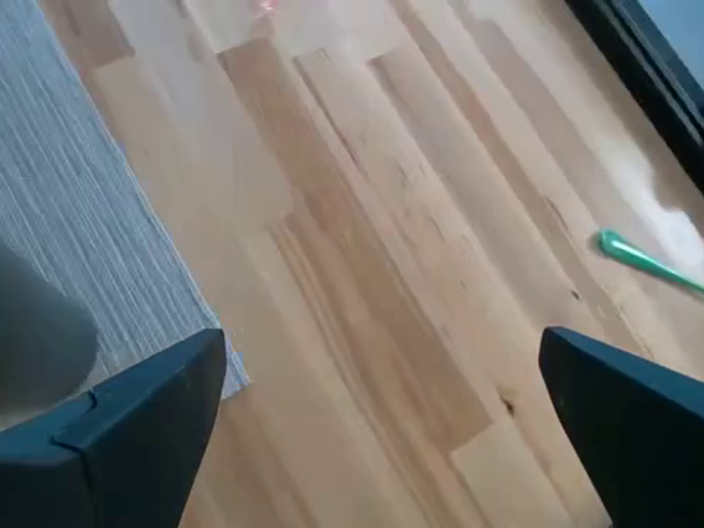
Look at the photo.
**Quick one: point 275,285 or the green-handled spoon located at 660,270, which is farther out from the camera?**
The green-handled spoon located at 660,270.

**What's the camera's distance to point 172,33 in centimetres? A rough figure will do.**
31 cm.

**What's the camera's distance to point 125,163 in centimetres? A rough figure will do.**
28 cm.

